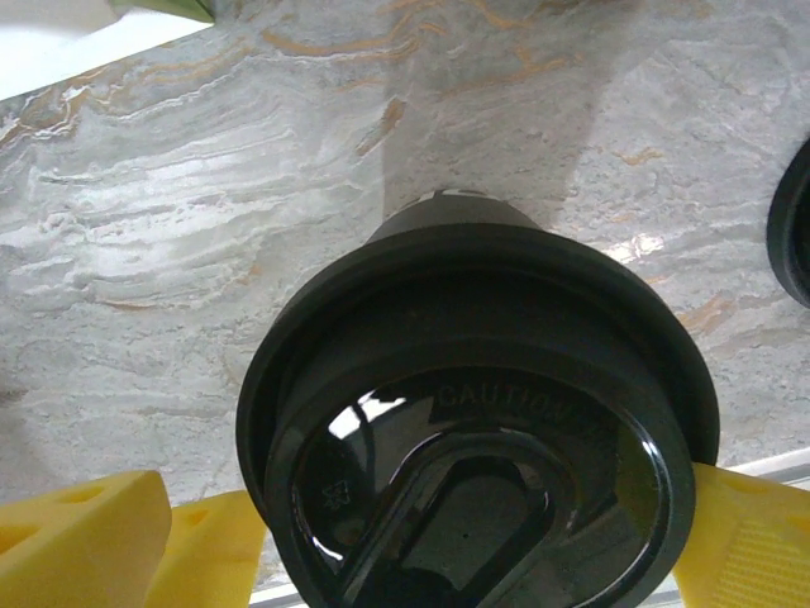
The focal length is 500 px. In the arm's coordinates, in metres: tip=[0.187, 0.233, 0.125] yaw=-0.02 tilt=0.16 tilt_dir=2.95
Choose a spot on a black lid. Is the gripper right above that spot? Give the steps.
Black lid: at (468, 381)
Spot straight below the gripper: (412, 491)
Gap right in the image ≈ 0.009 m
Gap up in the image ≈ 0.026 m
Image right, in the arm's axes = (cos(yaw), sin(yaw)) = (cos(-0.02), sin(-0.02)) = (1.000, -0.020)
Image up, in the arm's axes = (-sin(yaw), cos(yaw)) = (0.020, 1.000)
Move = gap right * image right + gap up * image up = 0.009 * (1.000, -0.020) + 0.026 * (0.020, 1.000) = (0.010, 0.026) m
Target = tip + move = (0.187, 0.233) + (0.010, 0.026) = (0.197, 0.259) m
Distance to move = sqrt(0.010^2 + 0.026^2) = 0.028 m
Lined up (within 0.02 m)? 0.028 >= 0.02, so no
